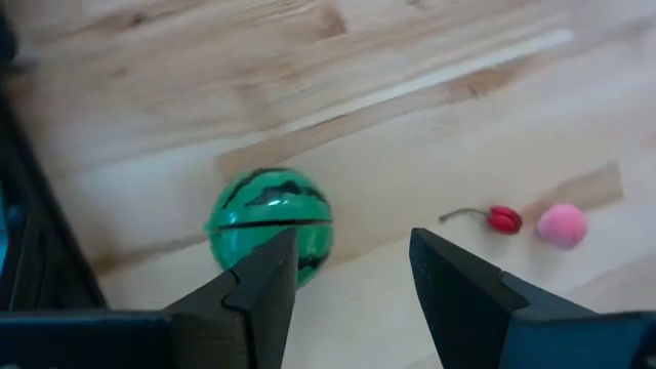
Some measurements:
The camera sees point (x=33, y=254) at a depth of 15cm.
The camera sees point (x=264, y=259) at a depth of 8cm.
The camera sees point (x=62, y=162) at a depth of 18cm.
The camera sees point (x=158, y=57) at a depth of 18cm.
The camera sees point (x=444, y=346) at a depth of 8cm.
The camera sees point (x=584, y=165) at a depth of 24cm.
